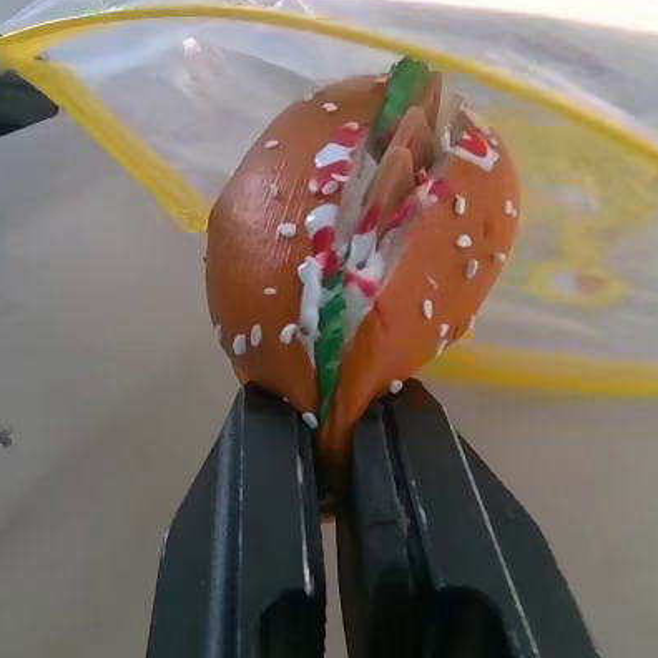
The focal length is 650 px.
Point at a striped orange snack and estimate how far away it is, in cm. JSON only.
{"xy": [364, 221], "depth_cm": 8.1}
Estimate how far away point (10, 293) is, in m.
0.172
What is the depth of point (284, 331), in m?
0.077
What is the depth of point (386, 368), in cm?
7.6
